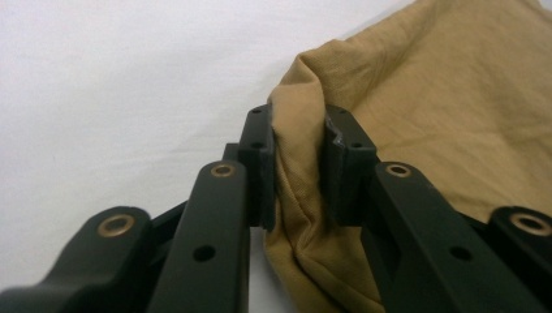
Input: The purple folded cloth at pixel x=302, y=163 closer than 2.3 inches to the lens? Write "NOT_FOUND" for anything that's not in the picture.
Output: NOT_FOUND
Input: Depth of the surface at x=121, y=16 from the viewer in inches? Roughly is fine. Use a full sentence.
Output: The surface at x=121, y=16 sits 5 inches from the camera.
